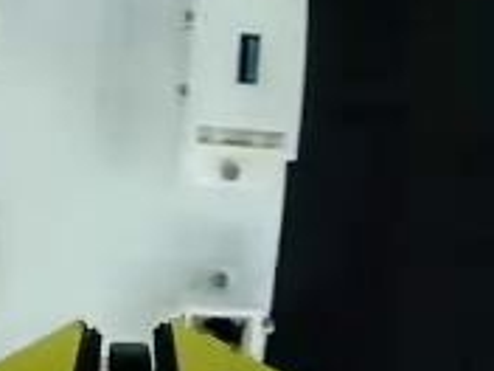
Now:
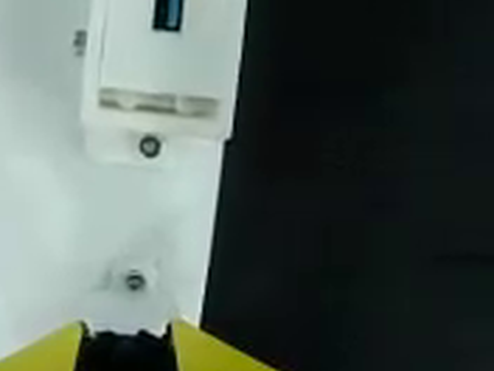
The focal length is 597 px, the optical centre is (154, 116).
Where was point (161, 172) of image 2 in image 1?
[239, 192]
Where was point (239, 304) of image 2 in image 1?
[298, 301]
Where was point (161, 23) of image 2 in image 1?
[243, 78]
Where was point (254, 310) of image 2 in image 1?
[310, 306]
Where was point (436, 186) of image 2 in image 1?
[453, 200]
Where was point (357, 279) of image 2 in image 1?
[394, 277]
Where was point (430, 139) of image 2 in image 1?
[447, 162]
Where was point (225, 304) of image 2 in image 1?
[288, 301]
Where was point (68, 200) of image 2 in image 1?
[168, 218]
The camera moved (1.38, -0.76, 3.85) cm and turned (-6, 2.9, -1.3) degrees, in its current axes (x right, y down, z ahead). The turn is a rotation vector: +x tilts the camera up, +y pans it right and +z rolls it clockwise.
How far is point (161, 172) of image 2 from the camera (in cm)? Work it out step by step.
Same point in image 1: (239, 192)
Lens distortion: small
Corrected for the turn = (239, 192) rotated by (6, -2.9, 1.3) degrees = (207, 130)
Disparity in x = 207 − 161 = 46 px
Pixels from centre = 207 − 154 = 53 px
Depth = (focal length × move right − pixels from centre × move ahead) / disparity = (597 × 1.38 − 53 × 3.85) / 46 = (823.86 − 204.05) / 46 = 619.81 / 46 = 13.5 cm
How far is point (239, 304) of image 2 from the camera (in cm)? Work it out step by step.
Same point in image 1: (298, 301)
Lens distortion: too large to triangulate
Depth by eye ≈ 14.0 cm
